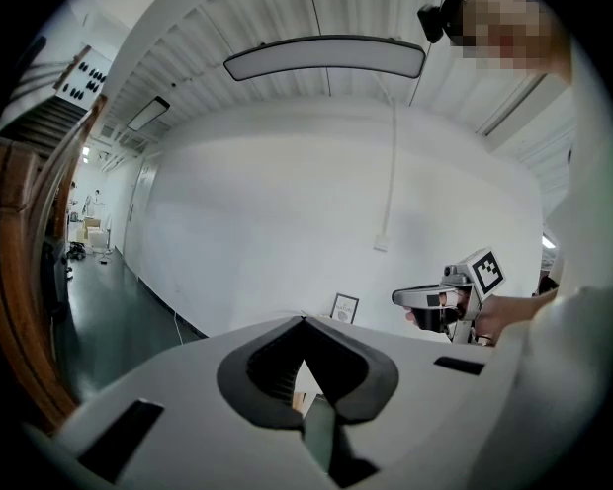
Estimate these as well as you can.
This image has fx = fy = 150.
Need depth of the surface at column 280, row 178 from the camera. (in mm) No need to be exact. Format: JSON
Answer:
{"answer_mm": 1100}
distance from camera to the surface at column 229, row 283, in mm? No need to be exact. Format: JSON
Answer:
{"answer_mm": 1163}
Which lies at a shorter distance from the camera: the surface at column 387, row 143 or the surface at column 200, row 266? Format: JSON
Answer:
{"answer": "surface at column 387, row 143"}
In this picture, how far from the camera is the surface at column 232, row 151, in mm? No need to be exact. Format: JSON
Answer:
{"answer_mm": 1233}
